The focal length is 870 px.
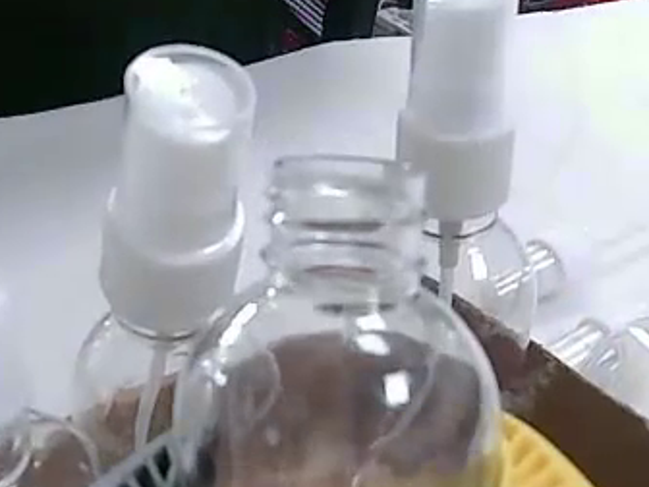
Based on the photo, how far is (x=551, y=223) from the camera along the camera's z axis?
38.6 cm

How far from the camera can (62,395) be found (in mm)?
296

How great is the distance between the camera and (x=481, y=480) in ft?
0.351

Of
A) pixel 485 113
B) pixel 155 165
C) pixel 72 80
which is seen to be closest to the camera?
pixel 155 165

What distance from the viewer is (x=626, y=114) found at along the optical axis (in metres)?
0.474

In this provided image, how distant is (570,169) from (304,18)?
209 mm

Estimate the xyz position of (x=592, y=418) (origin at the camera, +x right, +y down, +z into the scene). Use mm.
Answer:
(65, 43, 212)

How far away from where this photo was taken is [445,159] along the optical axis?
6.62 inches

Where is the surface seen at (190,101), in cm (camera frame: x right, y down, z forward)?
(-1.9, -2.0, 12.5)

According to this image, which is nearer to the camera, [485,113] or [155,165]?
[155,165]

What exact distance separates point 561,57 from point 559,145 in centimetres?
11.8

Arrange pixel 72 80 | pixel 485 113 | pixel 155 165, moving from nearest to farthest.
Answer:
pixel 155 165, pixel 485 113, pixel 72 80

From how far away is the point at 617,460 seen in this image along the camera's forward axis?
0.210 m

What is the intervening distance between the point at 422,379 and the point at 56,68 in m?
0.437

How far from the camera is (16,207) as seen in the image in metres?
0.398

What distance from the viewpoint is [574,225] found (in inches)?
15.20

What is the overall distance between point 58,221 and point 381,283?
30.8 cm

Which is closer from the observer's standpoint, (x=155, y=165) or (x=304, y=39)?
(x=155, y=165)

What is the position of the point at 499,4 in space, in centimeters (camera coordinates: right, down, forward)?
(3.0, -4.1, 15.3)

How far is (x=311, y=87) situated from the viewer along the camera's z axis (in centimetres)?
50.2

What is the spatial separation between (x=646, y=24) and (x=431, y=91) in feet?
1.572

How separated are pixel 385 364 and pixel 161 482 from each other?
3.2 centimetres
